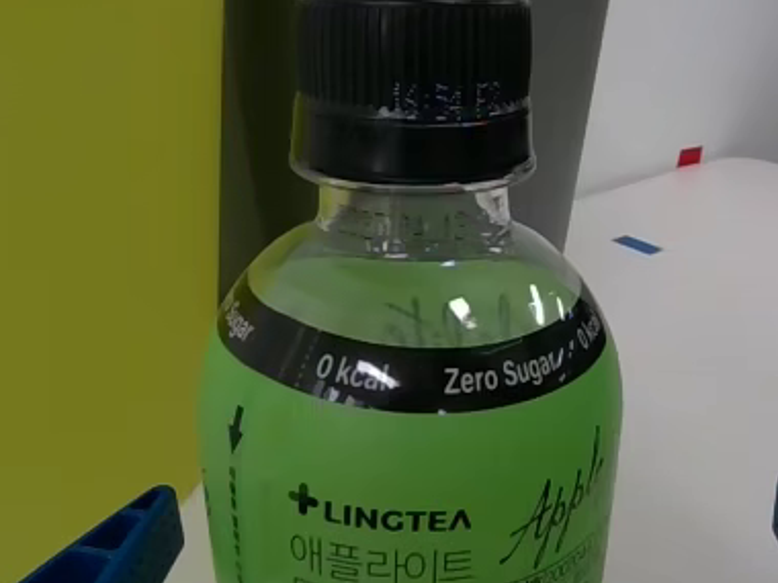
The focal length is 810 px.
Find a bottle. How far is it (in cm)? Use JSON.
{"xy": [410, 444], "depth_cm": 9.3}
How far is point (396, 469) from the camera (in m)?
0.093
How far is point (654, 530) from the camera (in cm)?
31.8
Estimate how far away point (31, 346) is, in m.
0.243
